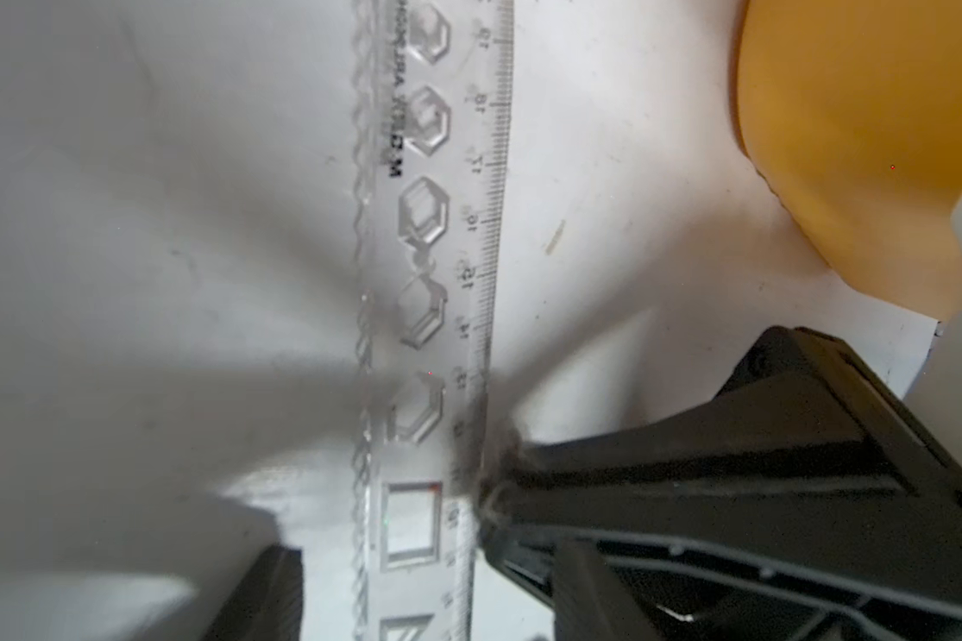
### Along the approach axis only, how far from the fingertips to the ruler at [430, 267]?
2.7 cm

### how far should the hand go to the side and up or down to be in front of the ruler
0.0 cm left and 3.7 cm up

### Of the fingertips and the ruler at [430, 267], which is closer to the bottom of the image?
the fingertips

